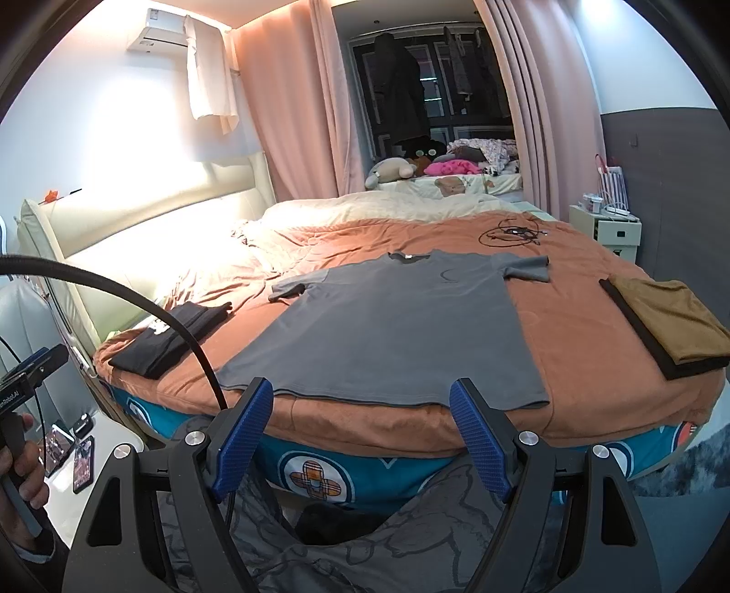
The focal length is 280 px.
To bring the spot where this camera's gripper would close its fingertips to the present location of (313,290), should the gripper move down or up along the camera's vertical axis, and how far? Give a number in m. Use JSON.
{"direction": "up", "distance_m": 0.088}

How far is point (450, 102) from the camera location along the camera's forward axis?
6.939 feet

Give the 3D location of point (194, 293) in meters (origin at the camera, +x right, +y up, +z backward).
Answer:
(-0.615, 0.059, -0.927)

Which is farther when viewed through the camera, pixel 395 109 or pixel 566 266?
pixel 395 109

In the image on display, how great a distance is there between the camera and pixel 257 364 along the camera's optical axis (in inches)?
18.60

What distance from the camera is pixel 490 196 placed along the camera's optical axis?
1.369 metres

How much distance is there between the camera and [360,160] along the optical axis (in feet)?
5.653

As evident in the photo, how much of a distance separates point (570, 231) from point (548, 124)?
0.958m

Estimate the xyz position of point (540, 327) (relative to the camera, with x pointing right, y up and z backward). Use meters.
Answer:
(0.315, -0.031, -0.446)

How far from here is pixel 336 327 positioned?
0.556m

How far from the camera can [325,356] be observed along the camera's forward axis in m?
0.468

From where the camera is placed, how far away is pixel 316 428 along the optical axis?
1.219 feet

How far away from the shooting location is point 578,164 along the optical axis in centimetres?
130.9

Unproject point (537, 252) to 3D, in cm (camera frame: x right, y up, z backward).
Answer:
(54.6, 17.9, -77.9)

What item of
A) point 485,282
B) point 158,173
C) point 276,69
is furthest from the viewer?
point 276,69

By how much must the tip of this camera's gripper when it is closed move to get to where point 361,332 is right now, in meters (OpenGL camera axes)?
(-0.005, -0.005, -0.396)

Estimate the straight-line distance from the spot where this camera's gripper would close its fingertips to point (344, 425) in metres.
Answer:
0.256

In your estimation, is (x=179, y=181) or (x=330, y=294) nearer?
(x=330, y=294)

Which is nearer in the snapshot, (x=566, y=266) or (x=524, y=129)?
(x=566, y=266)

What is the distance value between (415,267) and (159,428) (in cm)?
81.3

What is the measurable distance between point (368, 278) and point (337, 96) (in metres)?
1.452

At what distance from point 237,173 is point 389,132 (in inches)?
47.57

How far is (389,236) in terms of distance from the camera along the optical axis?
3.895 ft

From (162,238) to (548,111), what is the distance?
2.264 meters

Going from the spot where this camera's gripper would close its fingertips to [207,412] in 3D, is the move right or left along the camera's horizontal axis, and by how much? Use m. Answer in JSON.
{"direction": "left", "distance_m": 0.262}

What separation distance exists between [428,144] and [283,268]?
1811 millimetres

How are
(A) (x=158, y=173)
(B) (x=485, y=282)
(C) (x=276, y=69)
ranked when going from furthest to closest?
(C) (x=276, y=69) > (A) (x=158, y=173) > (B) (x=485, y=282)
